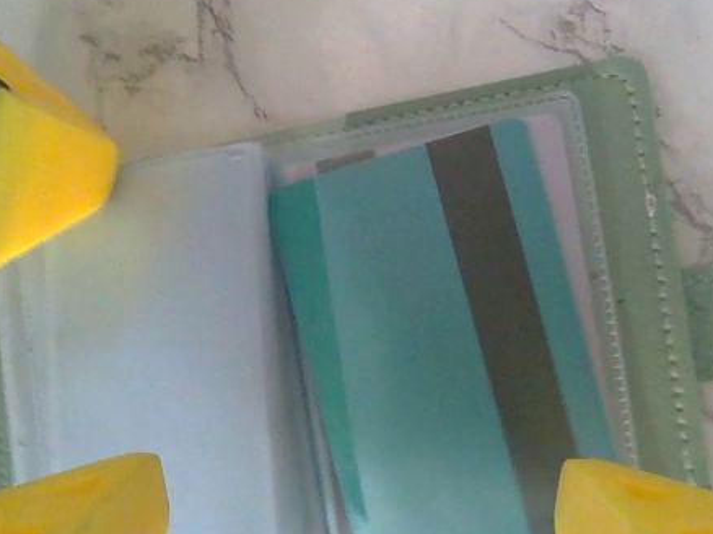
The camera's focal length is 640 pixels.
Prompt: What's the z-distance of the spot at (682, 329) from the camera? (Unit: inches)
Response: 5

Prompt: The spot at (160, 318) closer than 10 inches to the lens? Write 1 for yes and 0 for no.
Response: 1

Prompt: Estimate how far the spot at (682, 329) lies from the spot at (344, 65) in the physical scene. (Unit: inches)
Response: 3

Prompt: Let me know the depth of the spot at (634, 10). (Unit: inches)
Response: 5

